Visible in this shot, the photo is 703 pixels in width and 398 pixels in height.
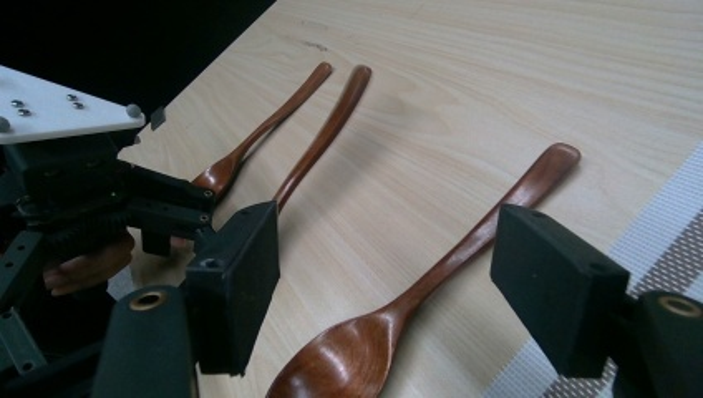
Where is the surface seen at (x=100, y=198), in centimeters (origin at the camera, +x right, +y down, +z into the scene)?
(-14.7, 0.0, 21.0)

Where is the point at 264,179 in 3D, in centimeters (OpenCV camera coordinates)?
(-6.7, -1.5, 27.9)

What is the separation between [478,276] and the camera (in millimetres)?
161

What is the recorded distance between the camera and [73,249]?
0.210 meters

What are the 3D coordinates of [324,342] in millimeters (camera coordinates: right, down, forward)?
(-12, 67, 167)

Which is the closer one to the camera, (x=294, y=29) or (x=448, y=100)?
(x=448, y=100)

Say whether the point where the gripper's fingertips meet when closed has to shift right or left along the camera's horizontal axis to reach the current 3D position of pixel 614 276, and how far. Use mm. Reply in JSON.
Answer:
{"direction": "right", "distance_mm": 38}

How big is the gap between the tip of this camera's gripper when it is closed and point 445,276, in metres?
0.063

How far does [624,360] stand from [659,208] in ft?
0.359

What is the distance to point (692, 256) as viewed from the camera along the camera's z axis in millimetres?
128

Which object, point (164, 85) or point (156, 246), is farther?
point (164, 85)

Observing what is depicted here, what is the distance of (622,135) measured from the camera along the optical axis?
0.163 metres

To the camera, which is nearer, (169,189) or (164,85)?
(169,189)

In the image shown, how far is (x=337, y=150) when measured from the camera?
0.256m

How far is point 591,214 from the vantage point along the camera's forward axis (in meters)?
0.152

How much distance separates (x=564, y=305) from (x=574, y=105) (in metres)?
0.151

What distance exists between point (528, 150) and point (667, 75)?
2.71 inches

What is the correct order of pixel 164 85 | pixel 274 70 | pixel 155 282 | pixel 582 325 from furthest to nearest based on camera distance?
pixel 164 85, pixel 274 70, pixel 155 282, pixel 582 325

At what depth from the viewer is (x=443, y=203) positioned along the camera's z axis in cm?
19.1

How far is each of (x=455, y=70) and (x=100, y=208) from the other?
0.776 ft

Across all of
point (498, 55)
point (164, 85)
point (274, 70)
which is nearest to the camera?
point (498, 55)

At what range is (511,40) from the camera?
231 millimetres

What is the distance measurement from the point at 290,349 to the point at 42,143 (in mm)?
164

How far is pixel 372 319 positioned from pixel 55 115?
18.3 centimetres

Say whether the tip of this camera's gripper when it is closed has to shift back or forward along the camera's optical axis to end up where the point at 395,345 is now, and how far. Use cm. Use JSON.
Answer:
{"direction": "forward", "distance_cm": 4.0}

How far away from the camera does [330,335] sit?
0.168 metres

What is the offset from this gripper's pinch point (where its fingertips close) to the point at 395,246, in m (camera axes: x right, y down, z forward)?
(0.015, 0.019, 0.078)
